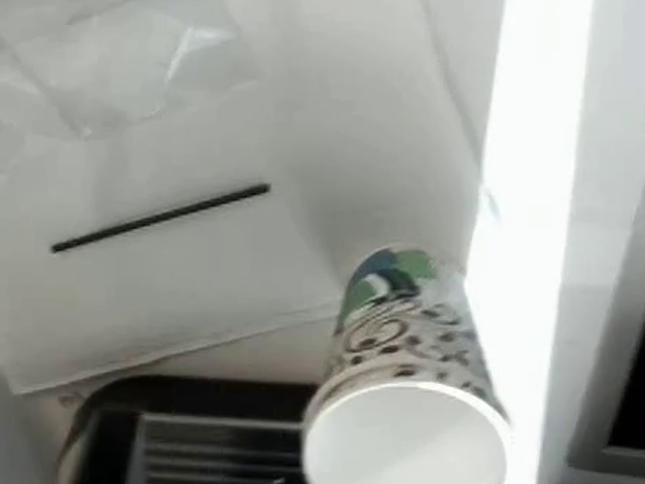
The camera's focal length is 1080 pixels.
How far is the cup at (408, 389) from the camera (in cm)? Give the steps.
True size ≈ 6.9 cm
Edge pixels: (319, 389), (492, 389)
Size in the image = 492 − 319 = 173 px
Distance from the camera = focal length × true size / size in the image = 1080 × 6.9 / 173 = 43.1 cm
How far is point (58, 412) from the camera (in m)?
0.63
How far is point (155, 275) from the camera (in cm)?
56.4
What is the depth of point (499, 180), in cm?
50.7
